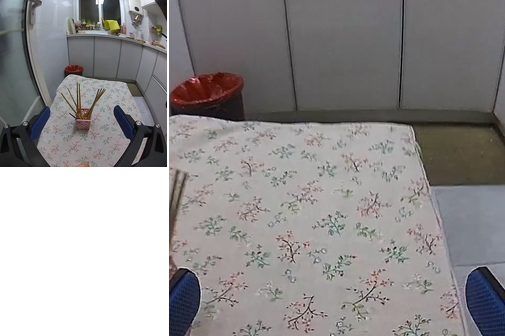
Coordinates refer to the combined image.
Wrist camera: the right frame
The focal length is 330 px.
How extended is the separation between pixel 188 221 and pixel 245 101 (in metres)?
0.811

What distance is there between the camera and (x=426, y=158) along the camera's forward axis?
1.128 meters

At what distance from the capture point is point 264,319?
37.6 cm

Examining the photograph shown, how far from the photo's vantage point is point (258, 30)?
41.64 inches

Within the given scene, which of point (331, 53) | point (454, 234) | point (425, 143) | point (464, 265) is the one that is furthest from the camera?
point (425, 143)

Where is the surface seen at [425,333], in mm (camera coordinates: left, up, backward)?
(-107, -197, -346)

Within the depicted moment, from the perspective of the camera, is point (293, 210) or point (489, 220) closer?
point (293, 210)

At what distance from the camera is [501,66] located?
3.581ft

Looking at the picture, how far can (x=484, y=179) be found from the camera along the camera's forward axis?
3.369 feet

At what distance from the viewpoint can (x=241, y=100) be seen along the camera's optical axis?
1037 millimetres

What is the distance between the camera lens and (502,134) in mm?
1226

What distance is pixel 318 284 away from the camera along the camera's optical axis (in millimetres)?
419

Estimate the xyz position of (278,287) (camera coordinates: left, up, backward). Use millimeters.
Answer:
(78, -159, -415)

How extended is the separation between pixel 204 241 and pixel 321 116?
852mm

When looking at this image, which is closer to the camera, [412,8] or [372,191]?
[372,191]

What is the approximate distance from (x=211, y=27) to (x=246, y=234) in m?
0.885

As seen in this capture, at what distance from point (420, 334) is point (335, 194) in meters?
0.274

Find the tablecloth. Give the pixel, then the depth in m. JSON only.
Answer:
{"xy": [324, 207], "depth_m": 0.529}
